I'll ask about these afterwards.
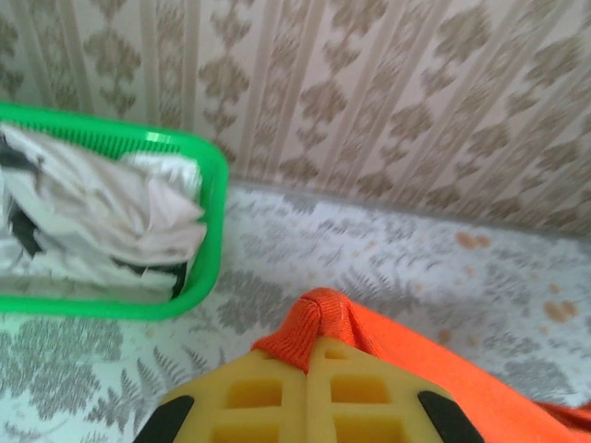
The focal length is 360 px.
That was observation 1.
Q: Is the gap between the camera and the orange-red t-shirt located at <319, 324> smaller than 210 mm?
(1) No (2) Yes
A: (2)
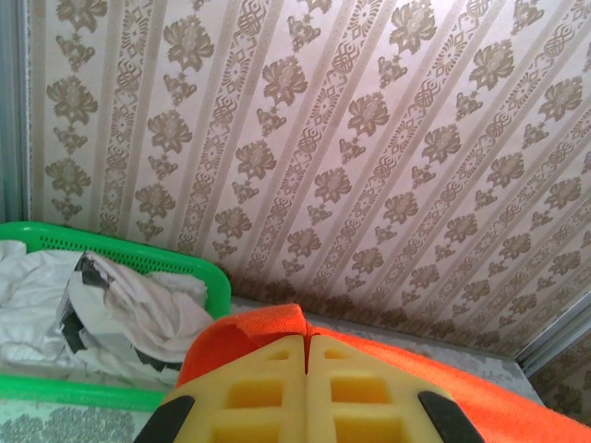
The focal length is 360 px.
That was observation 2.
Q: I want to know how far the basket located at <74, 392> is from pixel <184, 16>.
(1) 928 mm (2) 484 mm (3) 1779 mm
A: (2)
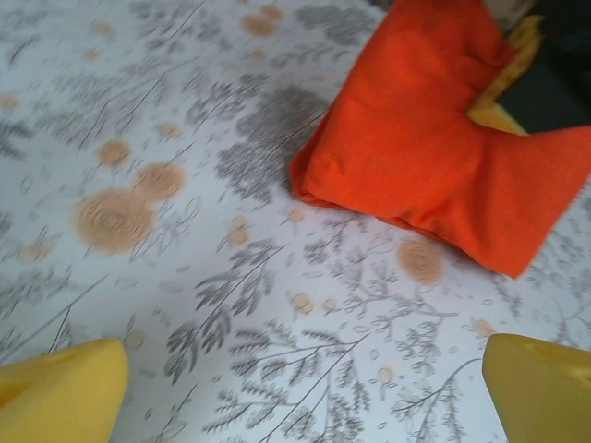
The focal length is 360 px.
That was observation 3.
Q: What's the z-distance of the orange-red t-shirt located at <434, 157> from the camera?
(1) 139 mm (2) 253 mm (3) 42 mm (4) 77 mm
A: (2)
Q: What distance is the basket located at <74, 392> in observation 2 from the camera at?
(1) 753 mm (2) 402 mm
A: (2)
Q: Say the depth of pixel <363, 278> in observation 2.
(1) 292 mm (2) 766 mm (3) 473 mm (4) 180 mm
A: (2)
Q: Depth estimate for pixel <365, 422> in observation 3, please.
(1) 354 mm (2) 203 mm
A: (2)
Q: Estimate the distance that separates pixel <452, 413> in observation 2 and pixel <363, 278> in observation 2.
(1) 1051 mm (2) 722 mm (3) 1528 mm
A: (2)
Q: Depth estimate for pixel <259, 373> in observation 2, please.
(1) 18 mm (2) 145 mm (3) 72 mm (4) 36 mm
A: (3)
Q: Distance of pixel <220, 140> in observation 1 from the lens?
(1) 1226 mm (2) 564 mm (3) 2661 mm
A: (2)
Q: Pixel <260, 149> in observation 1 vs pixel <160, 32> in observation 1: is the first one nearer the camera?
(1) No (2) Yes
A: (1)
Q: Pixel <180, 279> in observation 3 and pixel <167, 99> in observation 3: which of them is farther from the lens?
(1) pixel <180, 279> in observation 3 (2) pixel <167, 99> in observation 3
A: (2)
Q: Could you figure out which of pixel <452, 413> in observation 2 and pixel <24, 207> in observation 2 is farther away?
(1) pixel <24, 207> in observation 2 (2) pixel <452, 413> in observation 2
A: (1)
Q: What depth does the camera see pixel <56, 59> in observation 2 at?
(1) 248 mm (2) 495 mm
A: (2)
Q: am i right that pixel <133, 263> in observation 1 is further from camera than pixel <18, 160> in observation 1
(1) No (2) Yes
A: (2)
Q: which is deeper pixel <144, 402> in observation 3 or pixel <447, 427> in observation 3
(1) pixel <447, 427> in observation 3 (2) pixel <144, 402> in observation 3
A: (1)
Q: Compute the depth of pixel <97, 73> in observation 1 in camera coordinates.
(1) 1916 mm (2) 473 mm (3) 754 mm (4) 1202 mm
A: (2)
